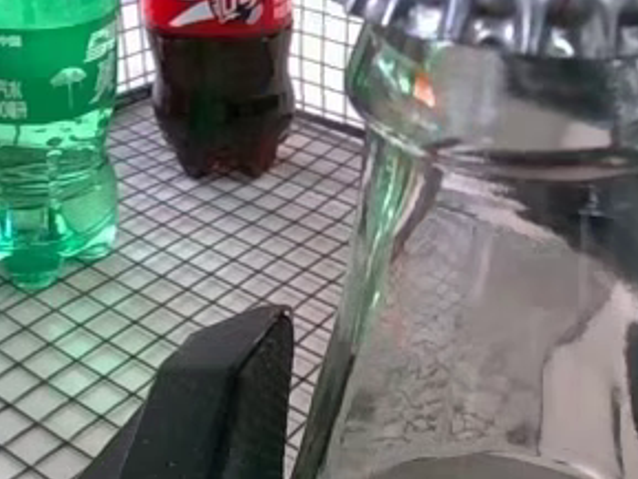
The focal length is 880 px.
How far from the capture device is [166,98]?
0.367 metres

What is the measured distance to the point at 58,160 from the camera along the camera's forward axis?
0.957 feet

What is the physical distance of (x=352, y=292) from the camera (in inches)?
3.18

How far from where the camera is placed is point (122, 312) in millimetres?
303

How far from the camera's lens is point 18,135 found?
0.281 m

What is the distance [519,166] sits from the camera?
0.228ft

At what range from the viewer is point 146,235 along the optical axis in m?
0.342

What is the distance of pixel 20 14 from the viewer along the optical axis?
262 mm

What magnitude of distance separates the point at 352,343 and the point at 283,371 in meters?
0.017

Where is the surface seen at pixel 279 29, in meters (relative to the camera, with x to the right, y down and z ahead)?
(-0.015, -0.084, 0.358)

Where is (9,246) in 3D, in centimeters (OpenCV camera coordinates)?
(-10.3, 0.2, 30.5)

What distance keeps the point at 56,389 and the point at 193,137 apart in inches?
5.32

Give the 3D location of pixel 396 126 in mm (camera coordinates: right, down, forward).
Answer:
(7, -9, 74)

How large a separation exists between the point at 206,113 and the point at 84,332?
114 mm

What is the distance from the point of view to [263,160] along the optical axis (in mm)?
383

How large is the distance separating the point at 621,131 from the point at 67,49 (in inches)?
9.12

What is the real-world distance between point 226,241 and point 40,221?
0.229ft

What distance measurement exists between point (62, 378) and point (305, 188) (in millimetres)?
140
